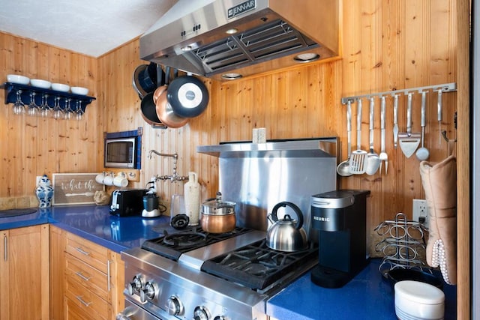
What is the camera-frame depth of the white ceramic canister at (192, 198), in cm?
192.9
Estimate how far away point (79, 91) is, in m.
2.840
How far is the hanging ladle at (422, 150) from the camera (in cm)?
116.3
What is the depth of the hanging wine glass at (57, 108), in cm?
277.9
